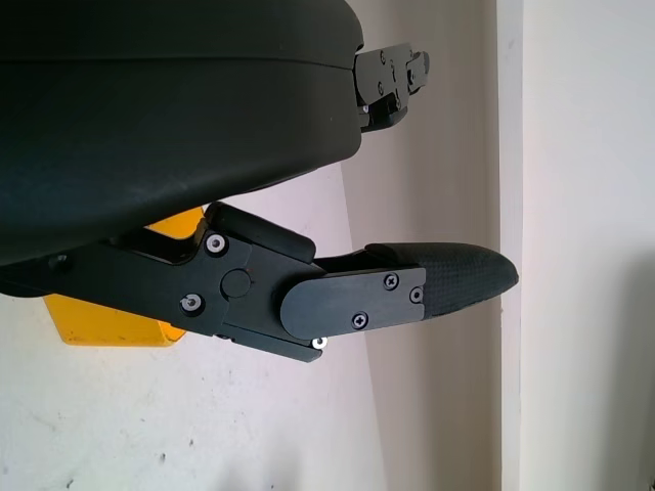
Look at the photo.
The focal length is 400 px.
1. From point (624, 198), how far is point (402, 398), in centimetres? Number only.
47.4
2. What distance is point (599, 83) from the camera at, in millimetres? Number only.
498
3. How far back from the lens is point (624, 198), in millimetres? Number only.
523
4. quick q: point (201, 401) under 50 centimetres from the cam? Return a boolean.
True
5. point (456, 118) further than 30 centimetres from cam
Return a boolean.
True
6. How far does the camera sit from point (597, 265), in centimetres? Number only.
55.7
